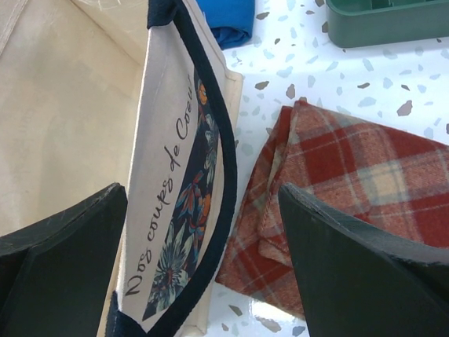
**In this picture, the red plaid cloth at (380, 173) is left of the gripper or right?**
right

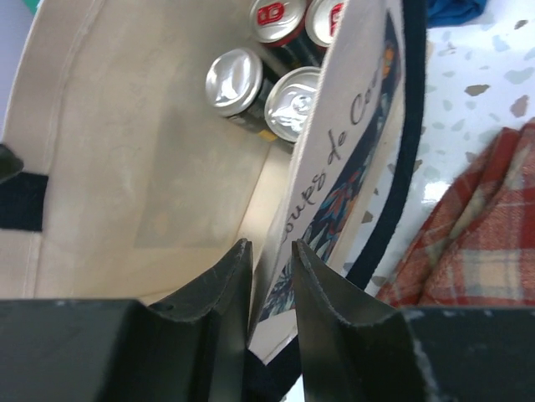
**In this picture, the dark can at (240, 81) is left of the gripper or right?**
left

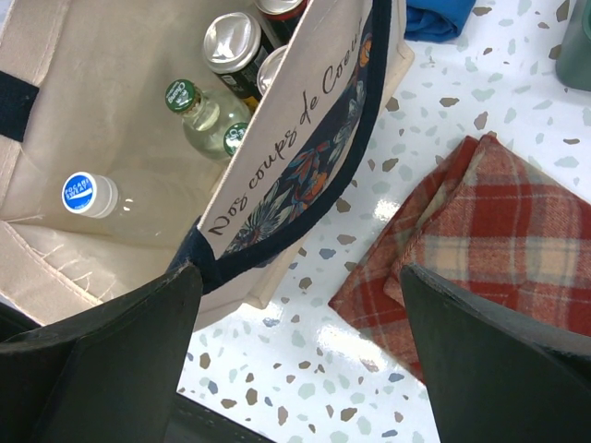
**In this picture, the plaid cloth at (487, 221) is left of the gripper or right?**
right

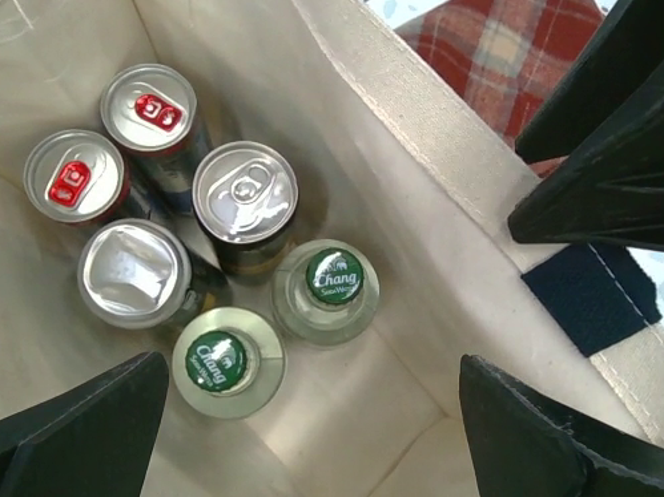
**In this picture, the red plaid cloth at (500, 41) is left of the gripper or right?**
right

